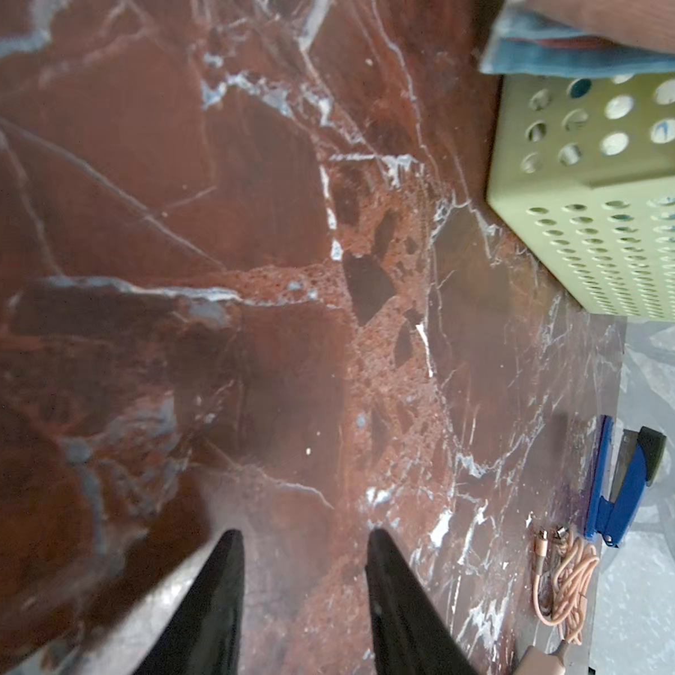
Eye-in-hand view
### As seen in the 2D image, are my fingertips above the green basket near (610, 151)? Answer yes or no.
no

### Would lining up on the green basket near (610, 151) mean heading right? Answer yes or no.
yes

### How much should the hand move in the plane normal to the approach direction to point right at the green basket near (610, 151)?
right by 134 mm, up by 81 mm

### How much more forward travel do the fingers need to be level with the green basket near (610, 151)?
117 mm

